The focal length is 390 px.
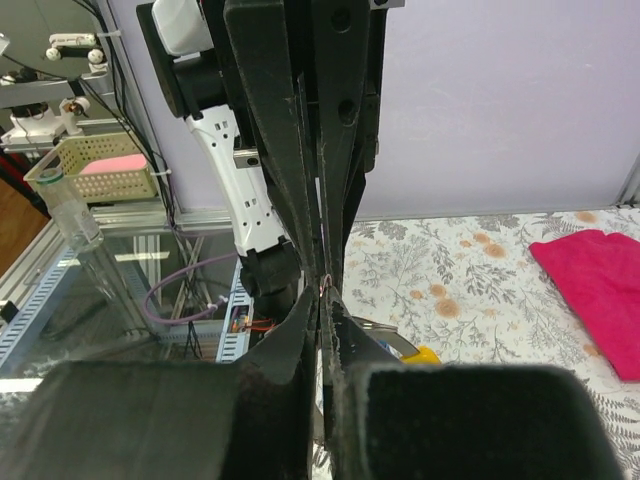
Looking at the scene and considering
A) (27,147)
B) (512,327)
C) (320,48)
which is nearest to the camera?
(320,48)

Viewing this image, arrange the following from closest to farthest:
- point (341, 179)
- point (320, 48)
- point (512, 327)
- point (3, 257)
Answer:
point (320, 48) < point (341, 179) < point (512, 327) < point (3, 257)

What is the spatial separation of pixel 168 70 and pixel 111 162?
0.68 metres

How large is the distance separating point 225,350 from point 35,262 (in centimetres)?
48.4

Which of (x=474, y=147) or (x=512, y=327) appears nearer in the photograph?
(x=512, y=327)

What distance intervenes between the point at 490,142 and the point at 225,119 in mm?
555

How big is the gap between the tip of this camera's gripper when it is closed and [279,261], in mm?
403

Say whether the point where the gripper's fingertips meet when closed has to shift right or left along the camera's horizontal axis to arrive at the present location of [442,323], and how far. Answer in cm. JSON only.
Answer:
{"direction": "right", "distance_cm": 18.9}

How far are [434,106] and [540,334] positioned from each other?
445 millimetres

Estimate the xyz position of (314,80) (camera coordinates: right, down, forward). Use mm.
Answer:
(-3, -61, 146)

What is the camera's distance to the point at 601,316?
23.00 inches

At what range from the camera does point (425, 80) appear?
71.2cm

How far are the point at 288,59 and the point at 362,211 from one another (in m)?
0.77

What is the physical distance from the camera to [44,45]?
200.3 centimetres

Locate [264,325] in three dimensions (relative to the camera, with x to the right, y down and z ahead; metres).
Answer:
(-0.094, 0.130, 0.626)

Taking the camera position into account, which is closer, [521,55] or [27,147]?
[521,55]

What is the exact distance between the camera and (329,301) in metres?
0.12

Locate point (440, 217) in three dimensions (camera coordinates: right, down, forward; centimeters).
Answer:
(24.7, -5.7, 82.8)

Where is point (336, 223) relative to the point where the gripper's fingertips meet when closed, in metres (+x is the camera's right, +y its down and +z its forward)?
(0.006, -0.027, 0.015)

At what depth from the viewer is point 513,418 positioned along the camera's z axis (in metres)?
0.03

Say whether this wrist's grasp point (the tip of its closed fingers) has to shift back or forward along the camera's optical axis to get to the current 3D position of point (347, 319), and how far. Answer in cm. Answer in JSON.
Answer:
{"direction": "back", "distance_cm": 4.4}

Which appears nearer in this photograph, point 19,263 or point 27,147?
point 19,263

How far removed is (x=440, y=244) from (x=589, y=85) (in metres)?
0.40

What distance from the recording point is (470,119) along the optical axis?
762 millimetres

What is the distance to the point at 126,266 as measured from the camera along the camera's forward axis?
768 millimetres

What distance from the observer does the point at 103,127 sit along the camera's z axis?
4.038ft

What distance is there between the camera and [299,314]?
110mm
